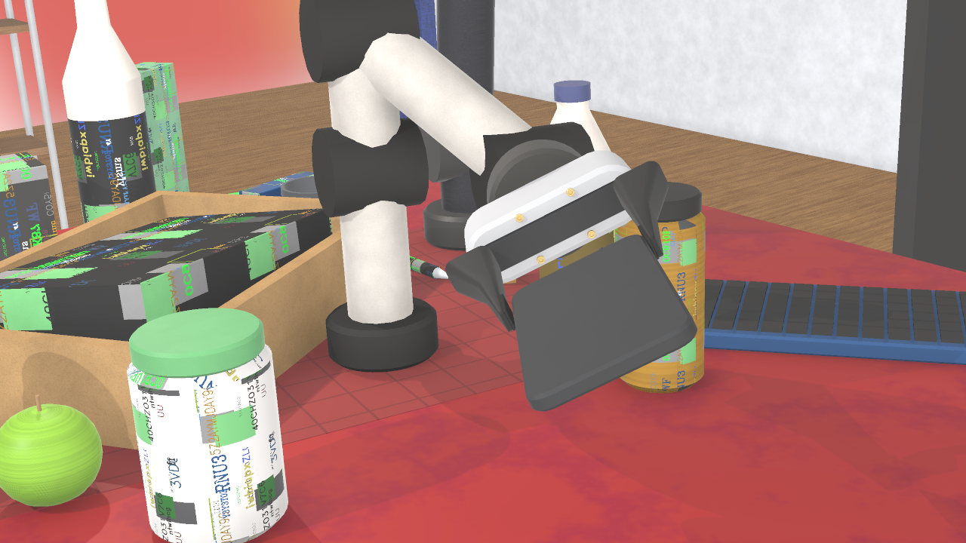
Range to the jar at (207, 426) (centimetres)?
70cm
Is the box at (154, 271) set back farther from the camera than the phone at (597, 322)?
Yes
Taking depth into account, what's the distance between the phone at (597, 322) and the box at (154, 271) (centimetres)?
46cm
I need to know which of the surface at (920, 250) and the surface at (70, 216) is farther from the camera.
The surface at (70, 216)
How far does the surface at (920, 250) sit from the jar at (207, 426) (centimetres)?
204cm
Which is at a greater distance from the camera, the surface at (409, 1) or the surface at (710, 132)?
The surface at (710, 132)
